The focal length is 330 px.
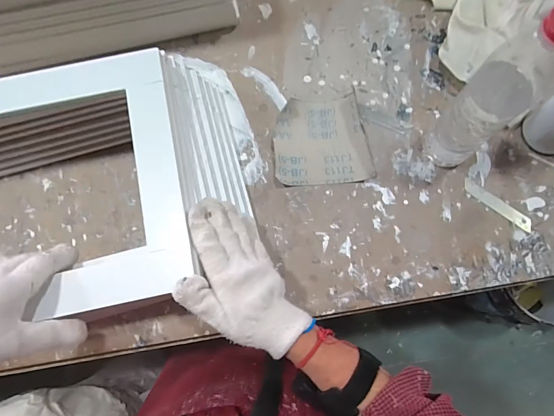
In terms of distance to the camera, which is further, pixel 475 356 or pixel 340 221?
pixel 475 356

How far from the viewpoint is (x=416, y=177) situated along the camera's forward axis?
1.442 feet

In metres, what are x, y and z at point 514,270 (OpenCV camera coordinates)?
(0.300, 0.078, 0.401)

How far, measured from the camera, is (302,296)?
0.410 m

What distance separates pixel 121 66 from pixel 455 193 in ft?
1.378

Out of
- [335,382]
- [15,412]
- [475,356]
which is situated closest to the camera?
[335,382]

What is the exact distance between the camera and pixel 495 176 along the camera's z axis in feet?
1.416

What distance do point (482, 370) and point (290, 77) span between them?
120.7 cm

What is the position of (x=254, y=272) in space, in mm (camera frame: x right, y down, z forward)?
(-21, 63, 321)

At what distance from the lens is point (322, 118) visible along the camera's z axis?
46.5 cm

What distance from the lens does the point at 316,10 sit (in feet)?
1.668

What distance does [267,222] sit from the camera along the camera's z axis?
436mm

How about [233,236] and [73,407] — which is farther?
[73,407]

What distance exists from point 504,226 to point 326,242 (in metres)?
0.231

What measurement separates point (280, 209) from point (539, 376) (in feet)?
4.117

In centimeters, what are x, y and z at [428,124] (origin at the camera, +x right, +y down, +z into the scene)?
(20.8, -11.3, 45.6)

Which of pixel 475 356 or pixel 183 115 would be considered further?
pixel 475 356

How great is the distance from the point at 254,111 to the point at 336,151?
0.125m

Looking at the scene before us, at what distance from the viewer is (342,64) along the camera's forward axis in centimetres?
48.6

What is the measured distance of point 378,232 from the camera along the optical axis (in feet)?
1.391

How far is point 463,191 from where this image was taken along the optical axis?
430 mm

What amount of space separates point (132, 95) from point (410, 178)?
34.5 cm

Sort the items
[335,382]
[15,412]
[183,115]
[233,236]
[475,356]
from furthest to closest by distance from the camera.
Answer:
[475,356] > [15,412] > [183,115] > [233,236] > [335,382]
